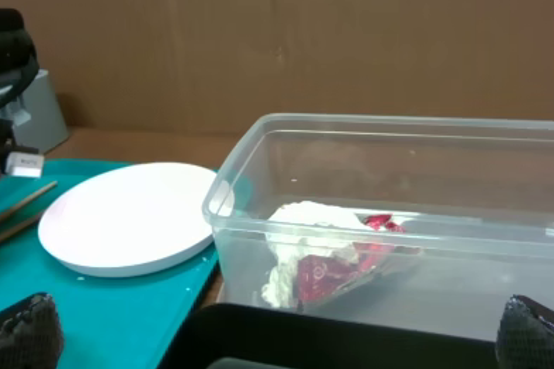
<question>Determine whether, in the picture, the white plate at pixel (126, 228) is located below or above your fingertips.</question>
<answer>above</answer>
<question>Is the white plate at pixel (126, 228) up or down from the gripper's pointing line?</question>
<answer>down</answer>
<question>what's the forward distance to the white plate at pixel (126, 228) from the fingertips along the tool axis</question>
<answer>11.9 in</answer>
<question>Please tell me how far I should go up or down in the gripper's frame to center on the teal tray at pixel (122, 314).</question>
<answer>down: 7.5 in</answer>
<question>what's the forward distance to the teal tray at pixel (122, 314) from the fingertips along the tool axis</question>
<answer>7.7 in</answer>
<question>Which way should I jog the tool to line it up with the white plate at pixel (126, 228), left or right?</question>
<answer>left</answer>
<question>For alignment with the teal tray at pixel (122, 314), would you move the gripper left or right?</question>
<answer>left</answer>
